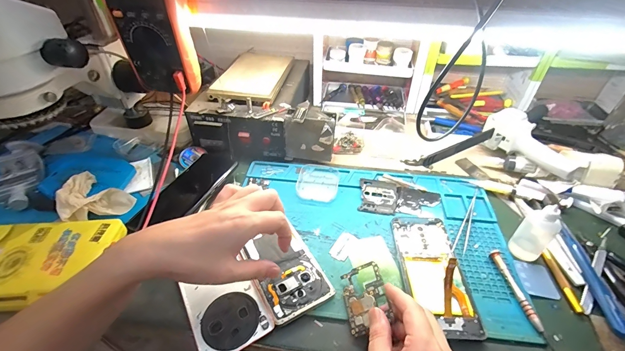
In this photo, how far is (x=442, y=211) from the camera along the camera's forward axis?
0.44 meters

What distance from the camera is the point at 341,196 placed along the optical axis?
1.516ft

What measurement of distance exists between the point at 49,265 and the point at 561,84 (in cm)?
96.8

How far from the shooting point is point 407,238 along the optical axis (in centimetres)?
39.8

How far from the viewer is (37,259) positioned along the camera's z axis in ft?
1.12

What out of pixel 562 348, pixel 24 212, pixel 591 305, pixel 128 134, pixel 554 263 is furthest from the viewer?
pixel 128 134

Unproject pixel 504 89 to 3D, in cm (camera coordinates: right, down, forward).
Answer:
(42.7, -19.1, 66.9)

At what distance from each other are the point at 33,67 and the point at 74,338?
0.976 ft

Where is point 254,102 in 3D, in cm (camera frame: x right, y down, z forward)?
(-9.7, -12.3, 50.4)

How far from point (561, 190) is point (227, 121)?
1.704 ft

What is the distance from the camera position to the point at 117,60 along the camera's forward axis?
1.555 feet

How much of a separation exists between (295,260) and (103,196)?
292 millimetres

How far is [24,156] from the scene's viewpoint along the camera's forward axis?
493 millimetres

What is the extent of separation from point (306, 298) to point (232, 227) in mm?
123

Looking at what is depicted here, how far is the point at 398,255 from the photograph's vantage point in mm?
382

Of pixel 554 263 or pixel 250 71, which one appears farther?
pixel 250 71

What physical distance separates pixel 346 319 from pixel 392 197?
7.83 inches

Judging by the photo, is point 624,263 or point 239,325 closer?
point 239,325

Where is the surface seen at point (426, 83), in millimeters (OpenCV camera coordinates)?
(231, -187, 609)

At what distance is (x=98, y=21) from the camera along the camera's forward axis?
17.90 inches

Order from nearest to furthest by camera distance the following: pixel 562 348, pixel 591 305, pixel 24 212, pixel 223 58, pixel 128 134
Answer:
1. pixel 562 348
2. pixel 591 305
3. pixel 24 212
4. pixel 128 134
5. pixel 223 58

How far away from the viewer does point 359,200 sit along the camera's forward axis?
17.93 inches

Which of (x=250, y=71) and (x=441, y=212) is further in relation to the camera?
(x=250, y=71)
